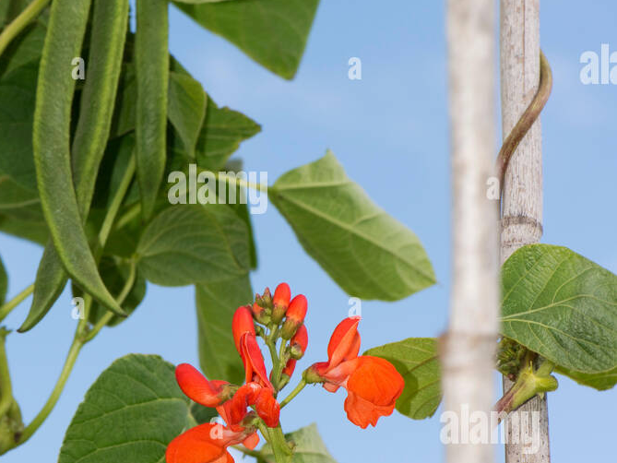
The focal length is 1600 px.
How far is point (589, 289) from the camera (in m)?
0.50
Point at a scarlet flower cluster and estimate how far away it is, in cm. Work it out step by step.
Pixel: (265, 386)
Edges: (165, 456), (357, 338)
Apparent size = √((357 - 165)² + (456 - 338)²) = 225 px
Physical size ≈ 7.1 cm
Depth = focal length × physical size / apparent size = 1600 × 7.1 / 225 = 50.5 cm
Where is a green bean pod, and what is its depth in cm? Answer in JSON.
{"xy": [104, 26], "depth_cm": 60.5}
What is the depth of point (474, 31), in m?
0.31
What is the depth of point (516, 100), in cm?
53.0
